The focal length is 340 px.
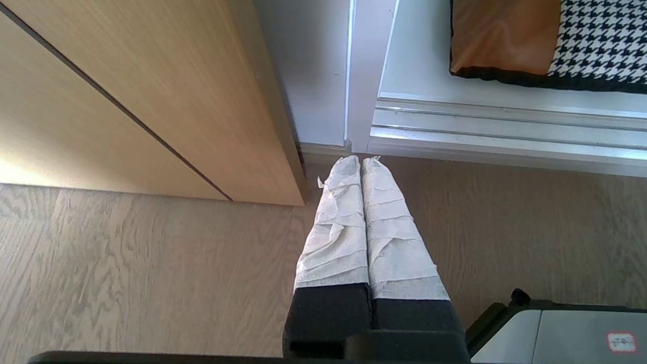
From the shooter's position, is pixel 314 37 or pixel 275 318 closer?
pixel 314 37

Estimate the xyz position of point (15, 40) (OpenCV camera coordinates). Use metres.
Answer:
(-0.233, -0.107, 0.260)

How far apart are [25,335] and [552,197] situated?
3.533 ft

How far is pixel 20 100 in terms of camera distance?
0.351 m

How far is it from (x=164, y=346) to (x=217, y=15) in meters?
0.630

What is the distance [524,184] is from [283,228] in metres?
0.515

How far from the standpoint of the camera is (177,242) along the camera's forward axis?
69.2 cm

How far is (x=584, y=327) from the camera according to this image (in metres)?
0.406

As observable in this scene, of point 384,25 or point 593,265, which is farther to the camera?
point 593,265

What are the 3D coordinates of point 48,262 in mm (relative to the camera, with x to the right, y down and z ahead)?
(-554, 162, 685)

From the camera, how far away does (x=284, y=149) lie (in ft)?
1.391

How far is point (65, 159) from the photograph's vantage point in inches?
20.81

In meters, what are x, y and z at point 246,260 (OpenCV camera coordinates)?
(-0.153, 0.155, 0.680)

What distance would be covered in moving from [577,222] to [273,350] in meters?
0.656

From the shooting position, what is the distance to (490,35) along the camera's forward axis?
61.6 centimetres

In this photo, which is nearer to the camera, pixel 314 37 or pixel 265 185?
pixel 314 37

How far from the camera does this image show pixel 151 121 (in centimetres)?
37.0

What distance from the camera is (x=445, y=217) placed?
2.309ft

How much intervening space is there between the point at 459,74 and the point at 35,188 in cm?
91.1

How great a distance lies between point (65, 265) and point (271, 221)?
42.1 centimetres

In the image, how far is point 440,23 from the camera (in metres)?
0.757
